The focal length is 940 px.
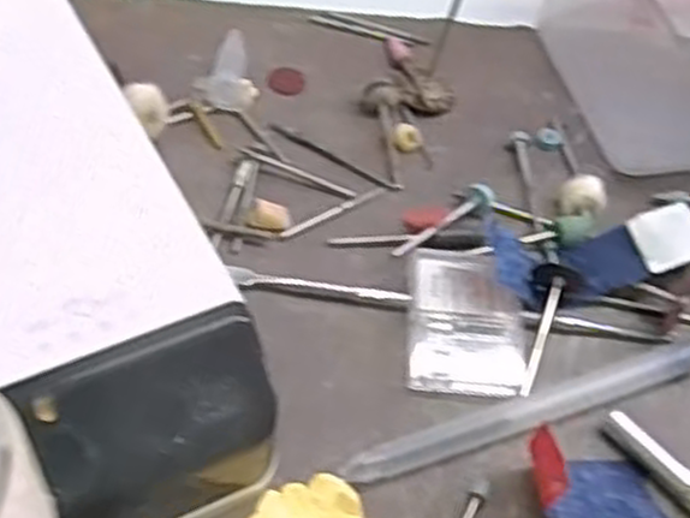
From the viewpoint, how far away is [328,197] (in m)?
0.32

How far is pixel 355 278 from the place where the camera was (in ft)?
0.99

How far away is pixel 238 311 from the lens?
20.4 centimetres

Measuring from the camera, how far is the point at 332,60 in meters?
0.36

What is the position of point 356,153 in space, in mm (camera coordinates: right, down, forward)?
(4, -37, 331)

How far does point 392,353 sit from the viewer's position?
285 millimetres

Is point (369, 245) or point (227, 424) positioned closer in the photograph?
point (227, 424)

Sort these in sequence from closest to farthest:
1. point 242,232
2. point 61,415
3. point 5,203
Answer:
point 61,415
point 5,203
point 242,232

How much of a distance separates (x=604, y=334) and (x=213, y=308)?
0.493ft

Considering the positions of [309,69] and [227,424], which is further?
[309,69]

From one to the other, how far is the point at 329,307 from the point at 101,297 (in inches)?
4.13

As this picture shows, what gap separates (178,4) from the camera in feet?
1.19

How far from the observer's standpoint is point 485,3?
1.305ft

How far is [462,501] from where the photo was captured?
0.847 feet

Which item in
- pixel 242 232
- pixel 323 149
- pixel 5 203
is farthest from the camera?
pixel 323 149

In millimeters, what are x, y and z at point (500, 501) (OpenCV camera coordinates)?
(43, 67, 261)

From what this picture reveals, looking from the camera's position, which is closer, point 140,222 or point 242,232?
point 140,222

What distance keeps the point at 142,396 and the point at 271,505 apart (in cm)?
5.3

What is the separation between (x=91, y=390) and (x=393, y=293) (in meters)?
0.13

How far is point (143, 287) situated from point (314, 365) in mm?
86

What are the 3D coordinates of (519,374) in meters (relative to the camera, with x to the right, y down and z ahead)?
(0.052, 0.035, 0.284)

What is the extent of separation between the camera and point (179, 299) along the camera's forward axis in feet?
0.66

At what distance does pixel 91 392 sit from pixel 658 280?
190 millimetres
